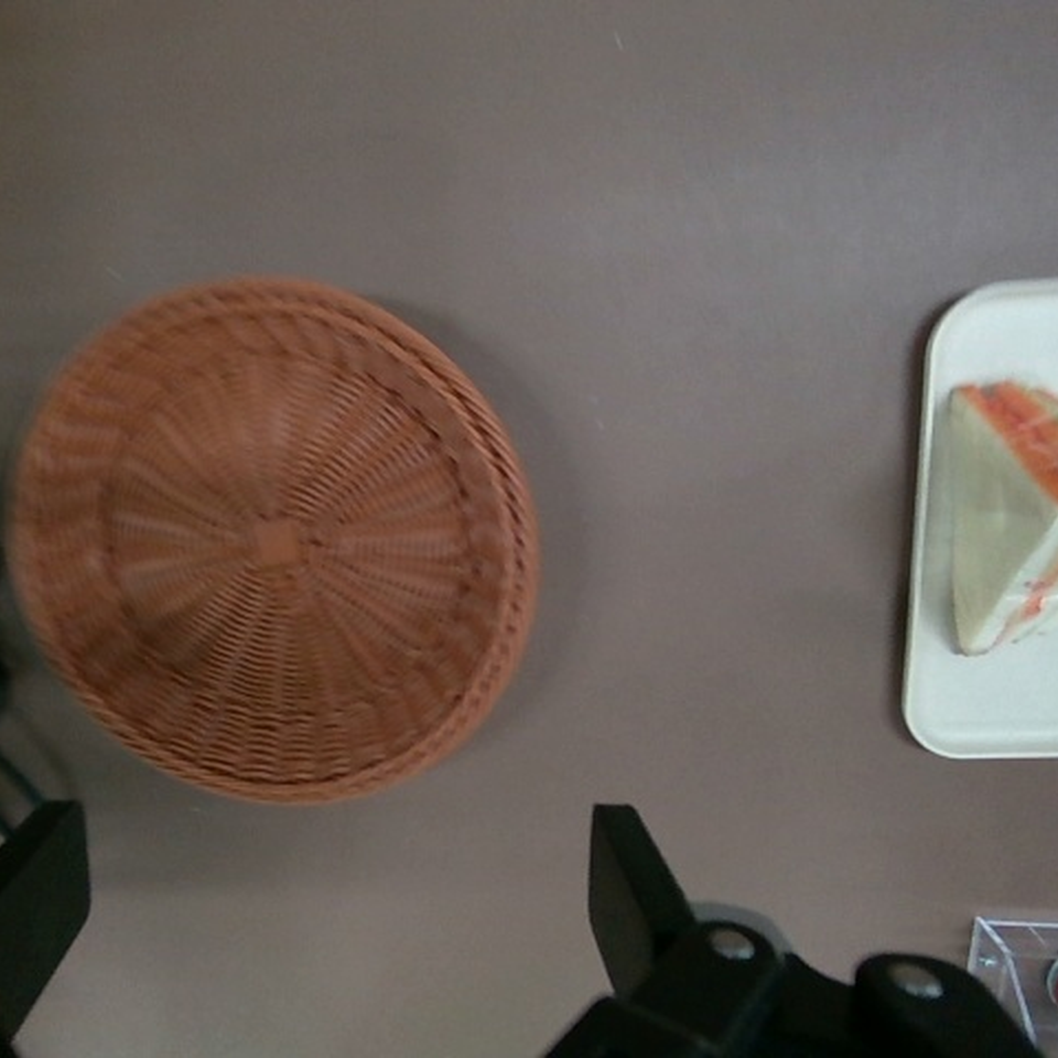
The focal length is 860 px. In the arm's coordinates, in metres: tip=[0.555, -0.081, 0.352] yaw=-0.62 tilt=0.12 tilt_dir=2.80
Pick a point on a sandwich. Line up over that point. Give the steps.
Sandwich: at (1017, 516)
Spot straight below the gripper: (452, 516)
Gap right in the image ~ 0.278 m
Gap up in the image ~ 0.010 m
Image right, in the arm's axes = (cos(yaw), sin(yaw)) = (cos(-0.62), sin(-0.62)) = (0.814, -0.581)
Image up, in the arm's axes = (-sin(yaw), cos(yaw)) = (0.581, 0.814)
Move = gap right * image right + gap up * image up = 0.278 * (0.814, -0.581) + 0.010 * (0.581, 0.814) = (0.232, -0.153) m
Target = tip + move = (0.555, -0.081) + (0.232, -0.153) = (0.787, -0.234) m
Distance to move = sqrt(0.232**2 + (-0.153)**2) = 0.278 m
Lined up before the move (within 0.02 m)? 0.278 >= 0.02, so no
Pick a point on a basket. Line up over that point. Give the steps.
Basket: at (274, 536)
Spot straight below the gripper: (452, 516)
Gap right in the image ~ -0.106 m
Gap up in the image ~ -0.014 m
Image right, in the arm's axes = (cos(yaw), sin(yaw)) = (cos(-0.62), sin(-0.62)) = (0.814, -0.581)
Image up, in the arm's axes = (-sin(yaw), cos(yaw)) = (0.581, 0.814)
Move = gap right * image right + gap up * image up = -0.106 * (0.814, -0.581) + (-0.014) * (0.581, 0.814) = (-0.094, 0.050) m
Target = tip + move = (0.555, -0.081) + (-0.094, 0.050) = (0.461, -0.031) m
Distance to move = sqrt((-0.094)**2 + 0.050**2) = 0.106 m
Lined up before the move (within 0.02 m)? 0.106 >= 0.02, so no
